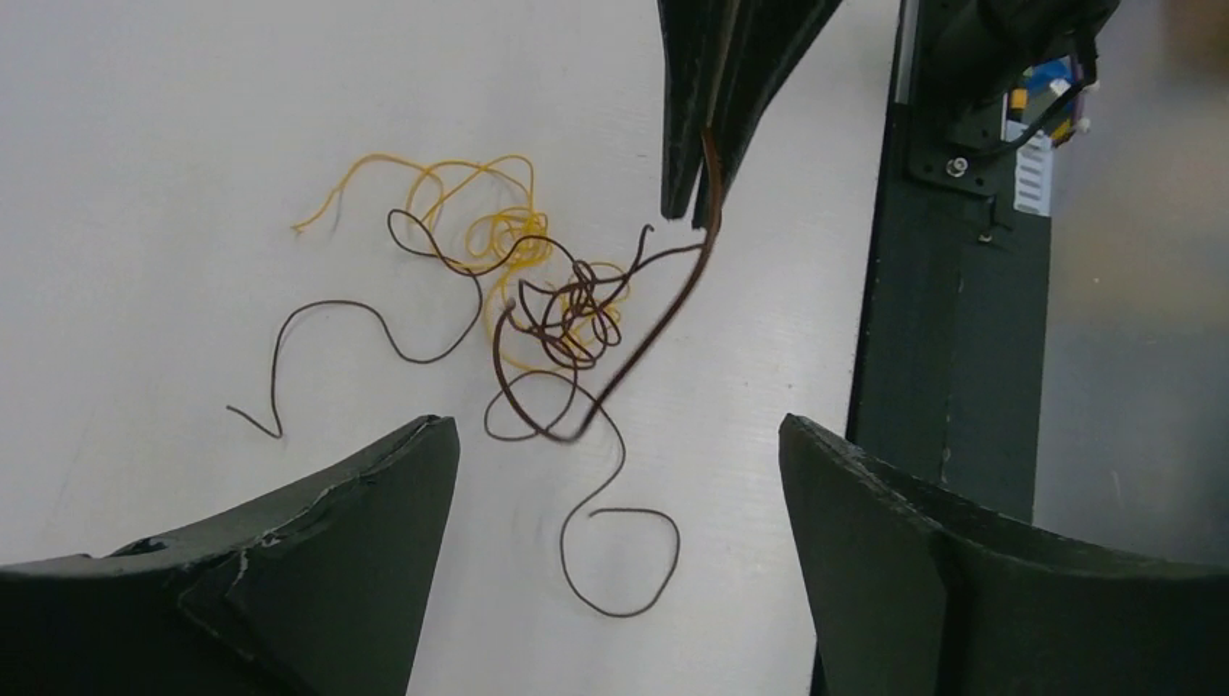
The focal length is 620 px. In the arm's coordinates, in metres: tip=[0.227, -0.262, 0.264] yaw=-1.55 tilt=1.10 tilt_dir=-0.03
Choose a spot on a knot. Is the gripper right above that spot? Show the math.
Knot: pixel (573, 312)
Going straight down, the gripper lands at: (580, 473)
Gap right in the image: about -0.007 m
Gap up in the image: about 0.104 m
Image right, in the arm's axes = (cos(yaw), sin(yaw)) = (cos(-1.55), sin(-1.55)) = (0.021, -1.000)
Image up, in the arm's axes = (-sin(yaw), cos(yaw)) = (1.000, 0.021)
Move = gap right * image right + gap up * image up = -0.007 * (0.021, -1.000) + 0.104 * (1.000, 0.021) = (0.104, 0.009) m
Goal = tip + move = (0.227, -0.262) + (0.104, 0.009) = (0.331, -0.253) m
Distance to move = sqrt(0.104^2 + 0.009^2) = 0.104 m
Lined up (within 0.02 m)? 0.104 >= 0.02, so no
